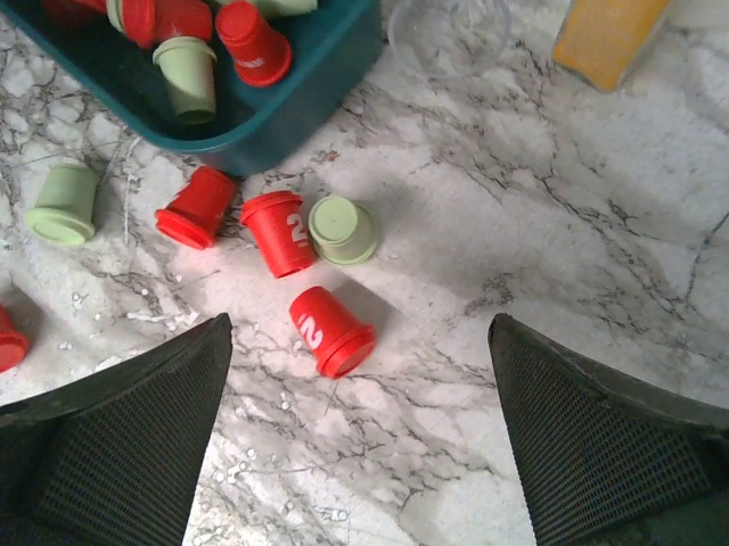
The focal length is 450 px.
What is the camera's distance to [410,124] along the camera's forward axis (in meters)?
0.267

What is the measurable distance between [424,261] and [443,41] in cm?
13.7

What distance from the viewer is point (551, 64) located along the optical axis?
260 millimetres

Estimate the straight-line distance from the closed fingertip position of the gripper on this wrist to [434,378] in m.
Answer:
0.106

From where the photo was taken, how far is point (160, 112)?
0.290 metres

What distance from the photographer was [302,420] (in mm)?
246

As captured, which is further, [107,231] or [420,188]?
[107,231]

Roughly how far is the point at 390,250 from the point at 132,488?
0.612 ft

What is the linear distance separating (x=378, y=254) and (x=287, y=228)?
5.4 centimetres

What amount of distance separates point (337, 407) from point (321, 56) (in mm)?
179

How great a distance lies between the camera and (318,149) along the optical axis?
0.273 m

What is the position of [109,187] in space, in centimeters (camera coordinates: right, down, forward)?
(-16.8, -5.8, 29.1)

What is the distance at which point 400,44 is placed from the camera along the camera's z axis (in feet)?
0.905

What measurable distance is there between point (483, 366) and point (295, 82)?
17.1 cm

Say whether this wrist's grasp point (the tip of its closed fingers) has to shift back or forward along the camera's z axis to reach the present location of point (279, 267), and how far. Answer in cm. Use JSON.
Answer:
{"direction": "forward", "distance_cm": 9.1}

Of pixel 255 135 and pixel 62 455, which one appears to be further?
pixel 255 135

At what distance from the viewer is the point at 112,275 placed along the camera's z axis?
279 mm

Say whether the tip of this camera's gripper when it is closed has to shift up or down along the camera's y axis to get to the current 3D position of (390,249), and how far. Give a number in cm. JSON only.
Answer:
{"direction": "up", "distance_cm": 3.3}

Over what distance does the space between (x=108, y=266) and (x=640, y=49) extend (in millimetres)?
321

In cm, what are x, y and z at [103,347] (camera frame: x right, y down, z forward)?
(-16.1, 4.4, 27.1)

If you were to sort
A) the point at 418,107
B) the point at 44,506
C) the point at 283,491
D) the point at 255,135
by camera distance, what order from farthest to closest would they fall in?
the point at 418,107 → the point at 283,491 → the point at 255,135 → the point at 44,506

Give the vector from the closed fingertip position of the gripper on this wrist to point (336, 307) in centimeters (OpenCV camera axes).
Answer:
(-1.0, -0.1, 8.1)

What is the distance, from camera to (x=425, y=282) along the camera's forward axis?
0.816 ft

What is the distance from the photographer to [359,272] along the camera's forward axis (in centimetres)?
25.6

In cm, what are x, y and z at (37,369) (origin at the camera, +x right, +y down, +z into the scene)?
(-20.5, 5.8, 27.6)

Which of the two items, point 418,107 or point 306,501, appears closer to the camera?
point 306,501

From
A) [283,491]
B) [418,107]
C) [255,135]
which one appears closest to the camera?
[255,135]
